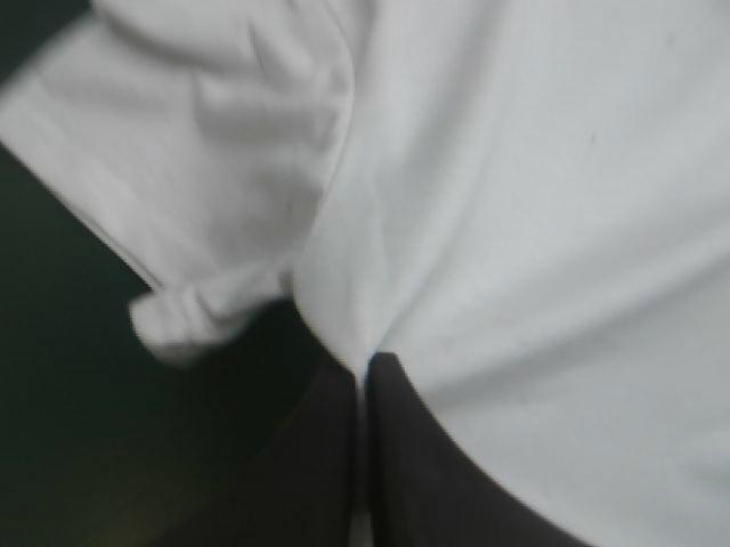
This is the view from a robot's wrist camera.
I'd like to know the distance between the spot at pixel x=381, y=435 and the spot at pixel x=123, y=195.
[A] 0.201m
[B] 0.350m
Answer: [A]
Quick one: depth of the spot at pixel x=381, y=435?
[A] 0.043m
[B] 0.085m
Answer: [B]
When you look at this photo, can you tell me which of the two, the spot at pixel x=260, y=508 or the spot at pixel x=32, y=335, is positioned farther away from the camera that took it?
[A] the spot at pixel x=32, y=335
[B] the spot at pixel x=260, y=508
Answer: [A]
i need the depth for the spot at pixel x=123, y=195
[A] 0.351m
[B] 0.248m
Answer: [B]
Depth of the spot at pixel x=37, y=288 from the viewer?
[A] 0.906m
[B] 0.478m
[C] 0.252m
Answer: [C]
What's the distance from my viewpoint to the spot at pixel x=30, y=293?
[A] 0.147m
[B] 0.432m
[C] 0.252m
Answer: [C]
